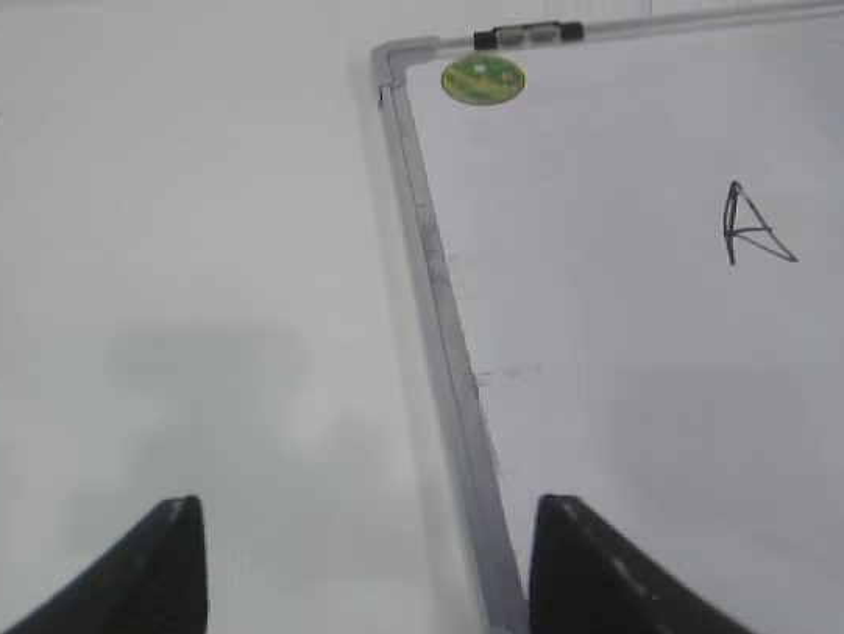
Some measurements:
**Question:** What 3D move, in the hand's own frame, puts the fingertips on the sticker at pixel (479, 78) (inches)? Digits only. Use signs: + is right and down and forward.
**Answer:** (+3.0, -2.2, +16.9)

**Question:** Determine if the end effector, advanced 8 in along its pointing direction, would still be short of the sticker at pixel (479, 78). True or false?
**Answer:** True.

